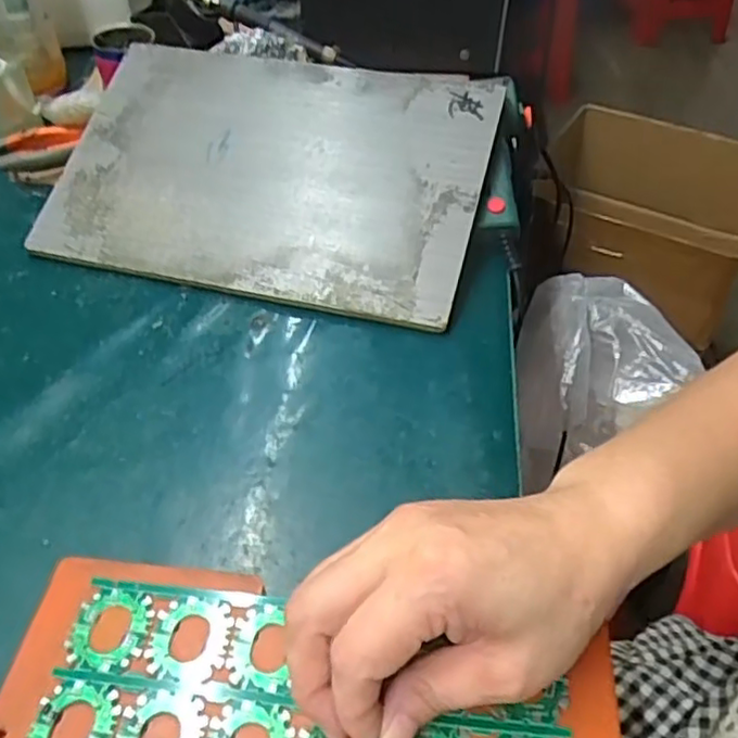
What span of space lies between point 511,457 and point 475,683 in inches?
5.83

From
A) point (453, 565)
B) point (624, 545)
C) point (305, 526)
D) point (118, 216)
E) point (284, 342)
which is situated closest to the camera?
point (453, 565)

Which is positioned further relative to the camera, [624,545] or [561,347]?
[561,347]

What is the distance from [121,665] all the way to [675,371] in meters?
0.609

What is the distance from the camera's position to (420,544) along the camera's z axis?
0.235 metres

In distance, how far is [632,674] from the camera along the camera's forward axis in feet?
1.306

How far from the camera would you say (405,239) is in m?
0.458

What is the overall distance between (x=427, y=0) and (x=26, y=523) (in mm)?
569

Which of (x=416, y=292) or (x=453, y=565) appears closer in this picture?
(x=453, y=565)

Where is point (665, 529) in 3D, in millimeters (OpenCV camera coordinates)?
(113, 61, 266)

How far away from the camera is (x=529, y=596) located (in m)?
0.233

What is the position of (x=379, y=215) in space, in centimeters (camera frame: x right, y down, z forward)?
(0.7, -10.3, 46.9)

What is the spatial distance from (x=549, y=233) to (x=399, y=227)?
760mm

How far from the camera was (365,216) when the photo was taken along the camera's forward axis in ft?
1.542

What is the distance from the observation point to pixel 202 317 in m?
0.455

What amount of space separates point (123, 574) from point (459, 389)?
20.3cm

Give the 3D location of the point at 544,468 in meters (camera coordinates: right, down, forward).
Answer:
(0.194, 0.110, 0.776)

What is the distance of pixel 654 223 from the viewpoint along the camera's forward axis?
144.7 centimetres

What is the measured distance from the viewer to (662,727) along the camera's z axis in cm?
38.5

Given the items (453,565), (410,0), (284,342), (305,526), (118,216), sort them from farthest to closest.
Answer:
(410,0), (118,216), (284,342), (305,526), (453,565)

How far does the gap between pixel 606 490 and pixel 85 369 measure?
12.13 inches

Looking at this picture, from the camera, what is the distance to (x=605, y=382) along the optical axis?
77.2 cm

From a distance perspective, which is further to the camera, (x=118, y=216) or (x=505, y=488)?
(x=118, y=216)
